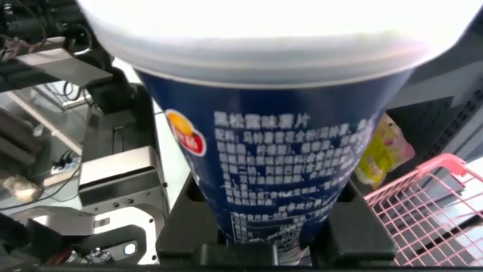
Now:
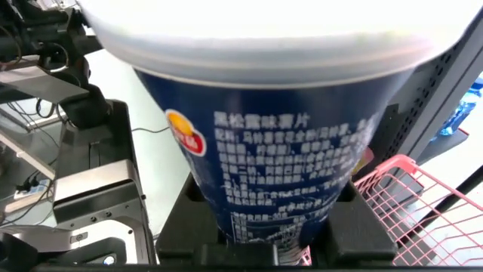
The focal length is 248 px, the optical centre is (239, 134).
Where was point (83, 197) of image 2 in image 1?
[106, 182]
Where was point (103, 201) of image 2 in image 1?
[126, 187]
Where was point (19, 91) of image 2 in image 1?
[46, 73]
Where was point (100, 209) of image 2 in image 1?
[123, 195]
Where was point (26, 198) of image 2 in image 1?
[61, 174]
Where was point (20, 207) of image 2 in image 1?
[56, 182]
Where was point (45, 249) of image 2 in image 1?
[69, 232]
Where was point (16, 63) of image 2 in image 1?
[42, 45]
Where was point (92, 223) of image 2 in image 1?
[115, 208]
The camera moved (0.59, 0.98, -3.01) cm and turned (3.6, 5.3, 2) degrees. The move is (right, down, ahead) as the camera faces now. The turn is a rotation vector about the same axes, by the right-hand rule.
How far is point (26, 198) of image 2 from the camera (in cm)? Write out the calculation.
Same point in image 1: (61, 174)
Lens distortion: small
With the camera's turn undone = (61, 174) rotated by (-3.6, -5.3, -2) degrees = (23, 201)
Disparity in x = 23 - 26 = -3 px, too small to triangulate
Depth: about 141.8 cm
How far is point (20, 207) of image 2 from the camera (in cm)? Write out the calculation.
Same point in image 1: (56, 182)
Lens distortion: small
With the camera's turn undone = (56, 182) rotated by (-3.6, -5.3, -2) degrees = (17, 210)
Disparity in x = 17 - 20 = -3 px, too small to triangulate
Depth: about 139.1 cm
